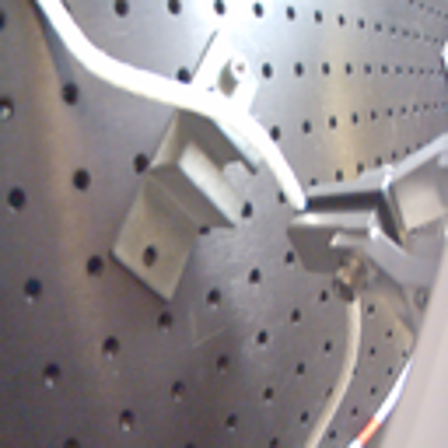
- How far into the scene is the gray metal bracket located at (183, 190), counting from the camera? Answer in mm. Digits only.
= 132
